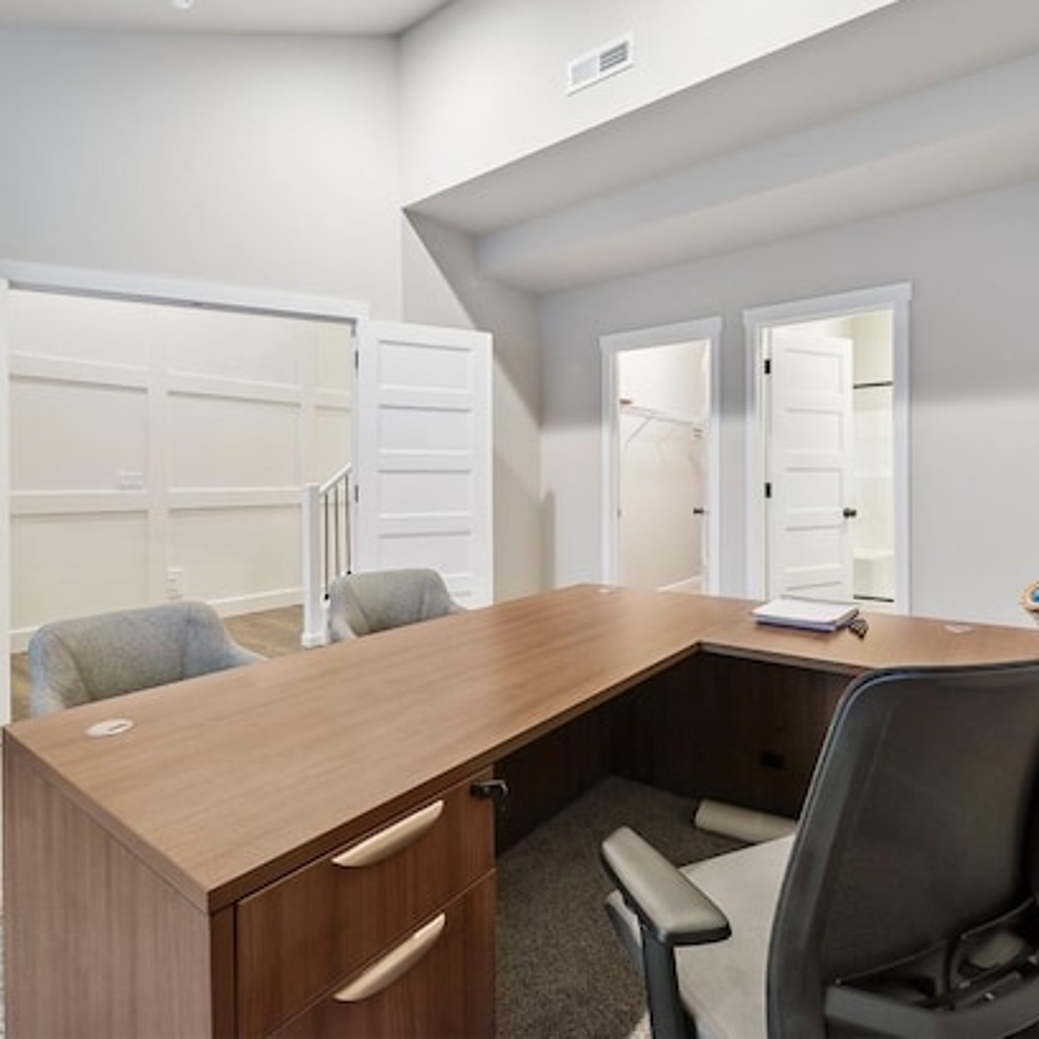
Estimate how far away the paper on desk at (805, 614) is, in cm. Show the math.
Endpoints: (754, 608), (854, 620)
Real size ~ 29.3 cm
Size in pixels = sqrt((854 - 754)**2 + (620 - 608)**2) = 101 px
Focal length ~ 690 px
Distance from the camera = focal length * real size / size in pixels = 690 * 29.3 / 101 = 200.2 cm
